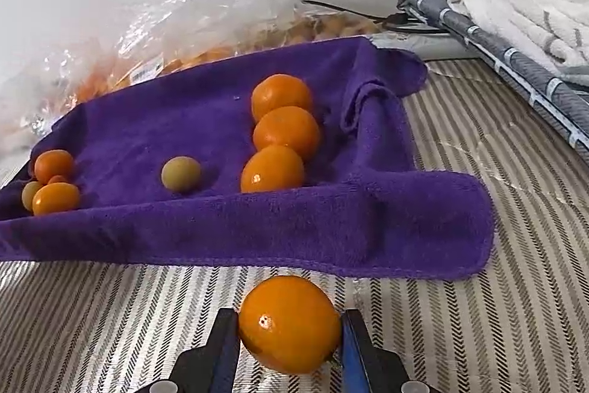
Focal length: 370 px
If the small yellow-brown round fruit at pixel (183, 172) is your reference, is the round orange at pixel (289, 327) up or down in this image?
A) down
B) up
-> A
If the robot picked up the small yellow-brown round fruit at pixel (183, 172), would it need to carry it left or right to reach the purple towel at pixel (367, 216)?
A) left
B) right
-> B
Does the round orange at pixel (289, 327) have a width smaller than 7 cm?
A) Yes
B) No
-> A
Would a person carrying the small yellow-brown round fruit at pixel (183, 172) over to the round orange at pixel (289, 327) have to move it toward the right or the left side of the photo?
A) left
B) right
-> B
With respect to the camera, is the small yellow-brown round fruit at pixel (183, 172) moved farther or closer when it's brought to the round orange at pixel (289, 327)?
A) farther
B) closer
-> B
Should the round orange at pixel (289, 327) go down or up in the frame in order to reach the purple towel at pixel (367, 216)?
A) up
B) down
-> A
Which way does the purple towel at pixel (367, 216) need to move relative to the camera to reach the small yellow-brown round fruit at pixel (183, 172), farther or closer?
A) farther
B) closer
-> A
